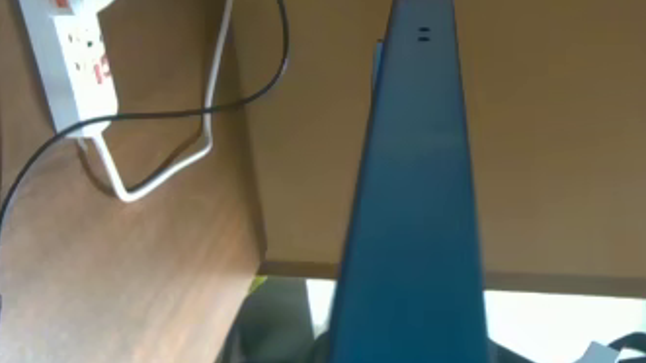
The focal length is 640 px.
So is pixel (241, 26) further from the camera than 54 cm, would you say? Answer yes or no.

Yes.

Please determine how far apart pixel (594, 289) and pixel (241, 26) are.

Around 66.9 cm.

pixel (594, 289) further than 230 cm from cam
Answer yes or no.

No.

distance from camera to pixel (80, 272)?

Around 58.7 cm.

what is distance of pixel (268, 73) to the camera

Around 93.6 cm.

